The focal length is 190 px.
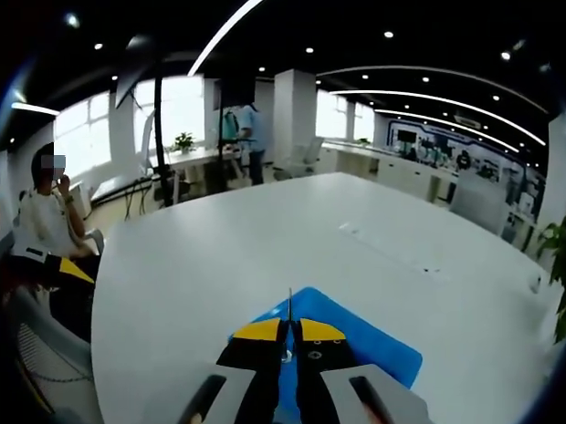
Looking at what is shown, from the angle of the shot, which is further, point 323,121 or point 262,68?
point 323,121

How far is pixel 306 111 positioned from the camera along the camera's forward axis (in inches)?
127.30

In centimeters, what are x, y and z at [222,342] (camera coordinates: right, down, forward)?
(-7.7, 15.9, 19.0)

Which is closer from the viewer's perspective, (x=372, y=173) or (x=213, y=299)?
(x=213, y=299)

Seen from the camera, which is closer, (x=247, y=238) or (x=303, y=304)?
(x=303, y=304)

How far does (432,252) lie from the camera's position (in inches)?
14.20

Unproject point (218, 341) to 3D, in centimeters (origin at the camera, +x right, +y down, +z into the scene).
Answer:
(-8.2, 15.9, 19.1)

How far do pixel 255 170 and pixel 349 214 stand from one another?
1763mm

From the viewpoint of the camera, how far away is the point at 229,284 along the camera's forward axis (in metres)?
0.287

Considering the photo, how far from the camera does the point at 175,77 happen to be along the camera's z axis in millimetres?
2911

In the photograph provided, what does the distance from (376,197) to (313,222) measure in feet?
1.232

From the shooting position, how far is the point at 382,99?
13.960ft

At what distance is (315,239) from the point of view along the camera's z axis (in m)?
0.418

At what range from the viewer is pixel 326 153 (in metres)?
2.806

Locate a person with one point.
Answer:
[48,221]

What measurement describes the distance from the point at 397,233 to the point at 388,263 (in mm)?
149

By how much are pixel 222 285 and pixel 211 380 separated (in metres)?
0.262

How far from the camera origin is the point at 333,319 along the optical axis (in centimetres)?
19.3
